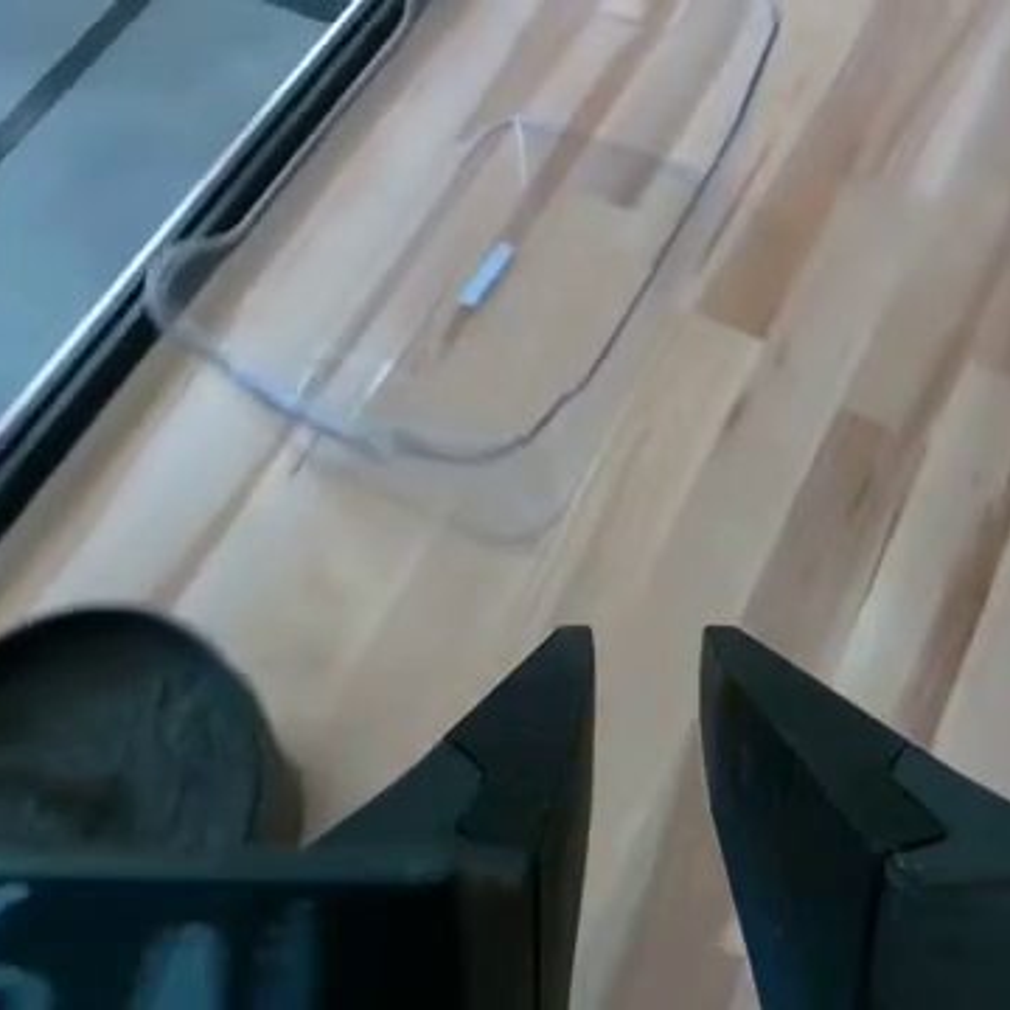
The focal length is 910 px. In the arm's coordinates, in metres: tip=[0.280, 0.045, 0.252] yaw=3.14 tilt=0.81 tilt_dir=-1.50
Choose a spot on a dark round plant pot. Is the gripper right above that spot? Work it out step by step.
Dark round plant pot: pixel (102, 699)
Where the gripper would land: (658, 868)
Gap right in the image: about -0.181 m
Gap up in the image: about 0.045 m
Image right, in the arm's axes = (cos(yaw), sin(yaw)) = (cos(3.14), sin(3.14)) = (-1.000, 0.002)
Image up, in the arm's axes = (-sin(yaw), cos(yaw)) = (-0.002, -1.000)
Move = gap right * image right + gap up * image up = -0.181 * (-1.000, 0.002) + 0.045 * (-0.002, -1.000) = (0.181, -0.045) m
Target = tip + move = (0.280, 0.045) + (0.181, -0.045) = (0.461, 0.000) m
Distance to move = sqrt(0.181^2 + (-0.045)^2) = 0.187 m
Lined up (within 0.02 m)? 0.187 >= 0.02, so no
